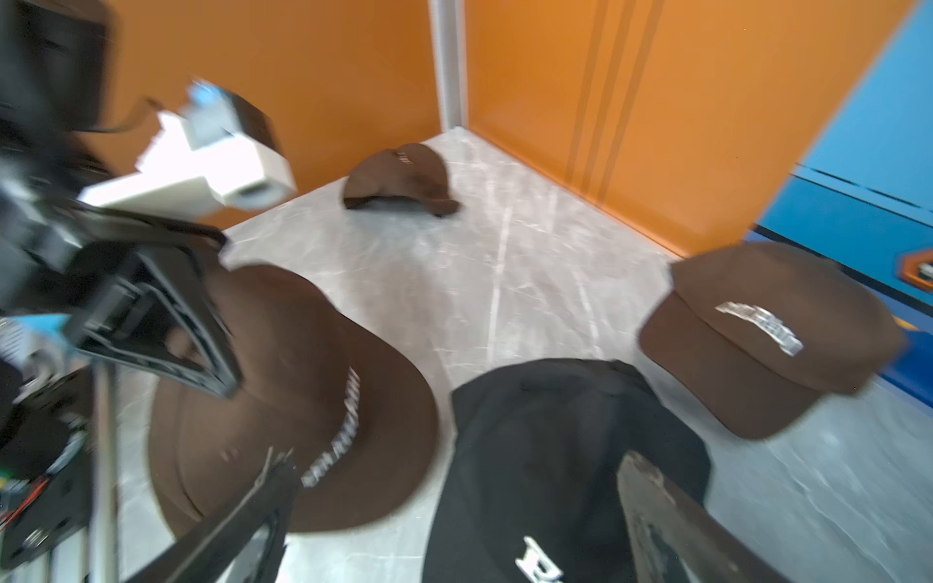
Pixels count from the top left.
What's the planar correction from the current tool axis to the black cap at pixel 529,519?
In gripper coordinates, pointing the fingers straight at the black cap at pixel 529,519 calls for a shift of 0.046 metres to the right and 0.132 metres down.
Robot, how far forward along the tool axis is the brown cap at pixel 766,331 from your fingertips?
0.216 metres from the fingertips.
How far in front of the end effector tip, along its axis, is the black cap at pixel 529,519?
Around 0.064 metres to go.
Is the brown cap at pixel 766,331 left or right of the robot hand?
The brown cap at pixel 766,331? right.
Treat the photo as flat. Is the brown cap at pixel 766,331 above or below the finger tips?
The brown cap at pixel 766,331 appears above the finger tips in the photo.
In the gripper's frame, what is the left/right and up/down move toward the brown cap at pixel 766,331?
Move the gripper 0.311 metres to the right and 0.099 metres down.
